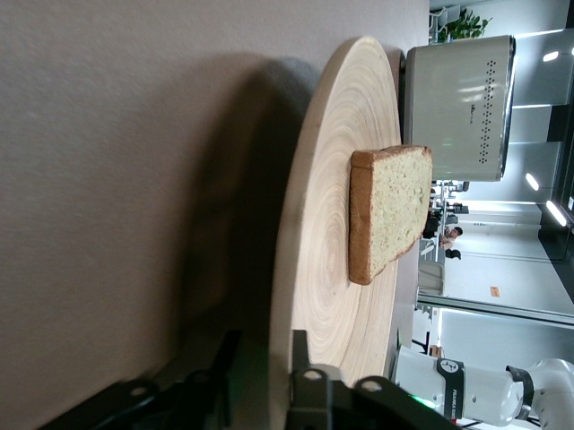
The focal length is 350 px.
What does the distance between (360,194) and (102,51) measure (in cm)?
19.3

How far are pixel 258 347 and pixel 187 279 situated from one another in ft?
0.241

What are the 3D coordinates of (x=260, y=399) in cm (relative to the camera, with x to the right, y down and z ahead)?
(-1.6, 9.9, 18.8)

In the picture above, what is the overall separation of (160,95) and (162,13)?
0.027 metres

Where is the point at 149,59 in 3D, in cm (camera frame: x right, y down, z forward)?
(-4.5, -5.1, 11.1)

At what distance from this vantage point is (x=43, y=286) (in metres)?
0.085

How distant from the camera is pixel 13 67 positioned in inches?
3.03

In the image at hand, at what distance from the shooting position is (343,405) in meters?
0.108

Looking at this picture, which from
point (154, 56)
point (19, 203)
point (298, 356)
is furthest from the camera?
point (298, 356)

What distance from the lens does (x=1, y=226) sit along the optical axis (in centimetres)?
7.6

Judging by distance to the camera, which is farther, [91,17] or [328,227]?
[328,227]

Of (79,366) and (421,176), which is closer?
(79,366)

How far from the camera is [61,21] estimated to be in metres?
0.086

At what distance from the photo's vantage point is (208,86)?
0.138 meters

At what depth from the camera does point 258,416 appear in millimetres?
188

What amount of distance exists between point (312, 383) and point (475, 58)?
0.619 meters

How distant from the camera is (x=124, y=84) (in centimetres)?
10.3

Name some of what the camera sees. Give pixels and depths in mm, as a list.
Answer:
- toaster [456,107]: 584 mm
- plate [332,225]: 236 mm
- bread [390,210]: 290 mm
